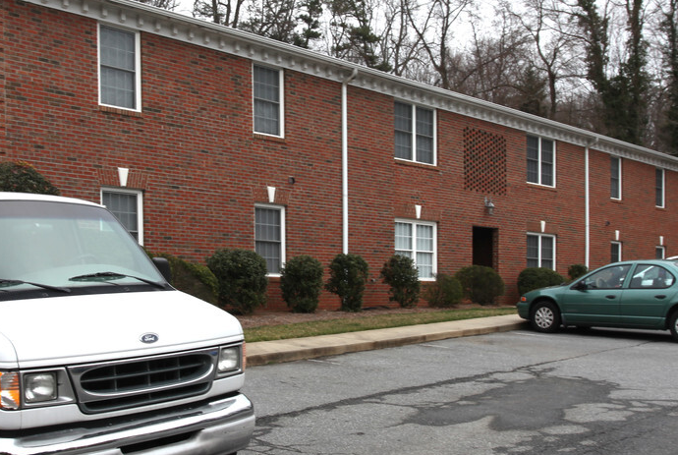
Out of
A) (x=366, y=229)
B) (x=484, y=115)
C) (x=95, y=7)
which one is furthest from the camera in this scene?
(x=484, y=115)

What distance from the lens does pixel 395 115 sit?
73.1ft

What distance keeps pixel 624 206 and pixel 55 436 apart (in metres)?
31.2

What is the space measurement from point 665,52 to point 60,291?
1858 inches

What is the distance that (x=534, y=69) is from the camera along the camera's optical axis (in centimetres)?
4733

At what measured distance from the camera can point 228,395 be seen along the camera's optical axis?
16.9 feet

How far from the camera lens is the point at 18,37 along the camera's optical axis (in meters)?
13.5

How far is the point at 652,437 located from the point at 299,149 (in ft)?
42.7

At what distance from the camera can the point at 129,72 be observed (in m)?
15.4

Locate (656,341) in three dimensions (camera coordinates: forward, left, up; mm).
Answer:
(14388, -5232, -1863)

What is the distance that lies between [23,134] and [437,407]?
344 inches

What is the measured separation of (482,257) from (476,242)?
527 mm

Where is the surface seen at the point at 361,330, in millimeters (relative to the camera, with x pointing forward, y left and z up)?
(14301, -357, -1735)

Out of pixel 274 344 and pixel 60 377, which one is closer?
pixel 60 377

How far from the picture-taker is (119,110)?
1504 cm

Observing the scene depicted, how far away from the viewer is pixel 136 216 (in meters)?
15.5

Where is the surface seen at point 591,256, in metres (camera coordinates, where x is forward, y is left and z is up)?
(30.70, -8.96, -1.01)

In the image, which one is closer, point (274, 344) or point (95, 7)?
point (274, 344)

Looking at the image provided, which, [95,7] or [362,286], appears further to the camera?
[362,286]

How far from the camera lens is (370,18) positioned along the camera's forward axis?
43.1 meters

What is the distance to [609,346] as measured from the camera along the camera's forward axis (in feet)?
44.9

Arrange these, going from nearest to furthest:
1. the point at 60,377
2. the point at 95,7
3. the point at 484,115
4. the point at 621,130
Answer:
the point at 60,377, the point at 95,7, the point at 484,115, the point at 621,130

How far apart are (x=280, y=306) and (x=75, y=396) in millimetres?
14231
